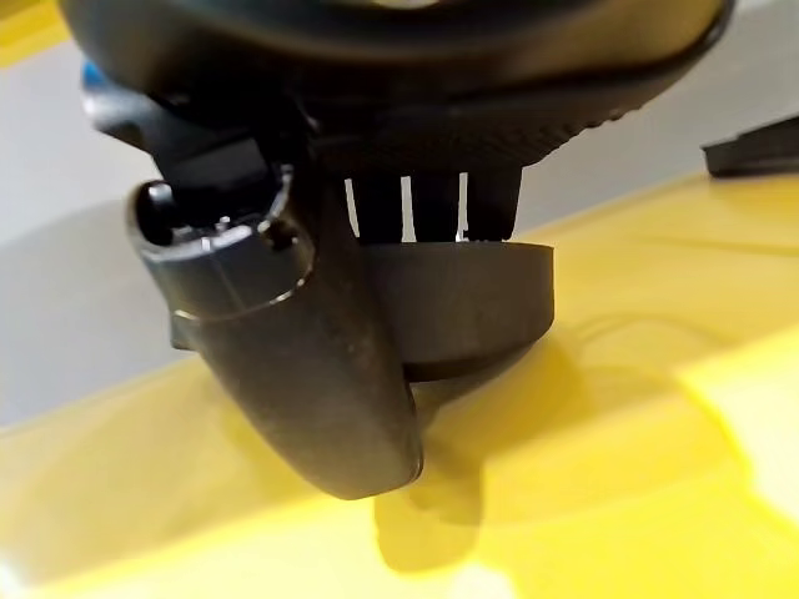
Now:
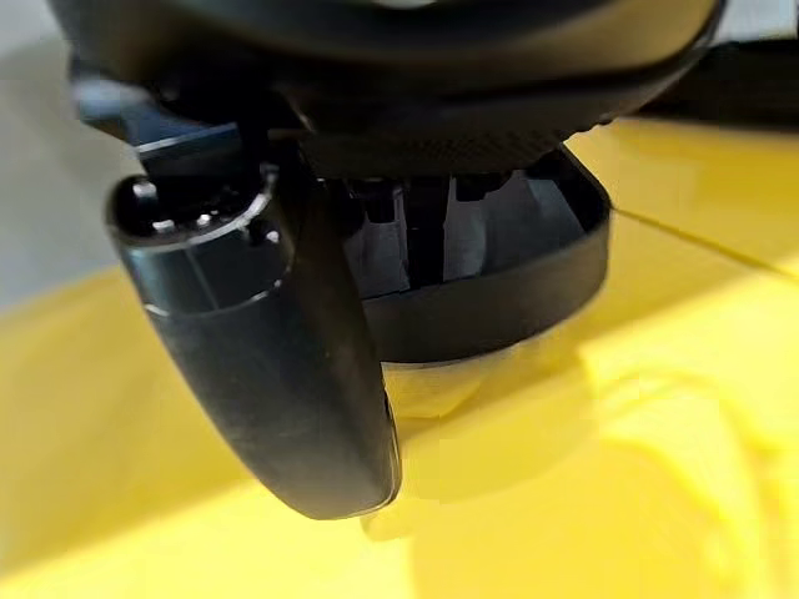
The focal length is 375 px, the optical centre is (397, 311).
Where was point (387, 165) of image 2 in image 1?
on the gripper
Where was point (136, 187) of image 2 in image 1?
on the gripper
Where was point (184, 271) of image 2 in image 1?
on the gripper
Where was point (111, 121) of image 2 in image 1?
on the gripper
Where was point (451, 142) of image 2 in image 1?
on the gripper
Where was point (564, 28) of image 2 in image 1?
on the gripper
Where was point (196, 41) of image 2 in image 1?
on the gripper
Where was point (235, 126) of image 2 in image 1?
on the gripper
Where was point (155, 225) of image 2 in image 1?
on the gripper
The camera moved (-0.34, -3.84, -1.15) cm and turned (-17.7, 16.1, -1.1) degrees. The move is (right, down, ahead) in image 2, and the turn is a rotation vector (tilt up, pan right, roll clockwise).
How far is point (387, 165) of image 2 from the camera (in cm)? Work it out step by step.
Same point in image 1: it moves with the camera, so can't triangulate
Estimated depth ≈ 6.8 cm
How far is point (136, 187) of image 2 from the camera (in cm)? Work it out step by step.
Same point in image 1: it moves with the camera, so can't triangulate
Estimated depth ≈ 5.7 cm
